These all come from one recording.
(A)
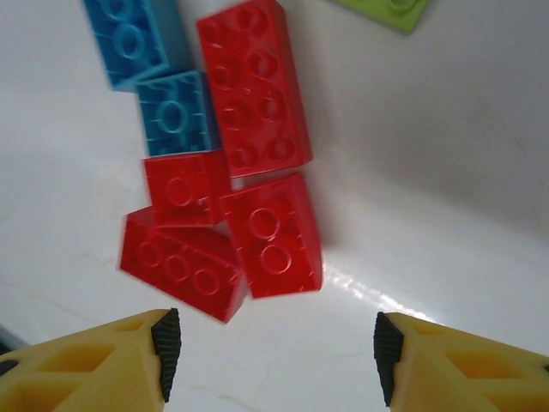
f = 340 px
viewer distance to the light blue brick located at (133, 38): 139 mm
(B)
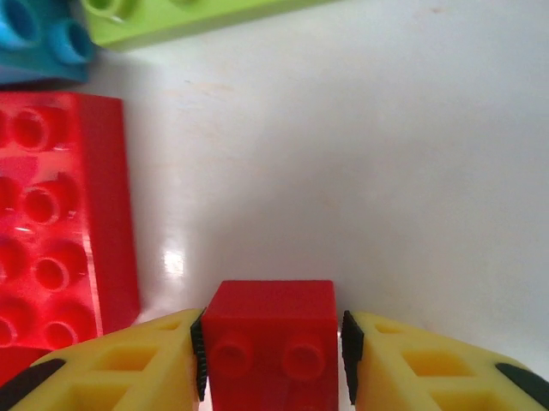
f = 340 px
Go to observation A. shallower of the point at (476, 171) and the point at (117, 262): the point at (476, 171)
